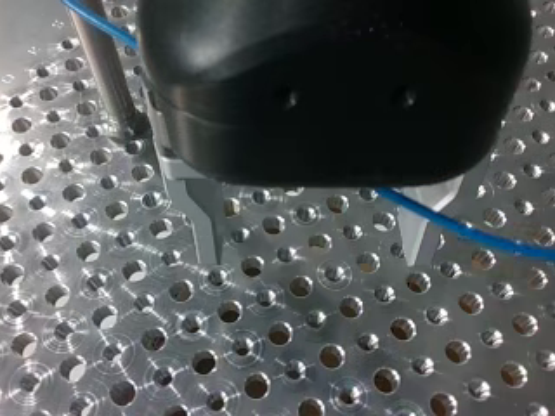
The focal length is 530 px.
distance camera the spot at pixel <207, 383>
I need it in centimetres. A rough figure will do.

18 centimetres

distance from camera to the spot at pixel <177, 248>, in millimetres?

205 millimetres

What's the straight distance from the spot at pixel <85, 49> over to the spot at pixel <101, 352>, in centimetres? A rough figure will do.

11 centimetres

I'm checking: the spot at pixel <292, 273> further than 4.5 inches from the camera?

Yes

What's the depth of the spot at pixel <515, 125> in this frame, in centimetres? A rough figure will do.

24 centimetres

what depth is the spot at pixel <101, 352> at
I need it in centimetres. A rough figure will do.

18 centimetres

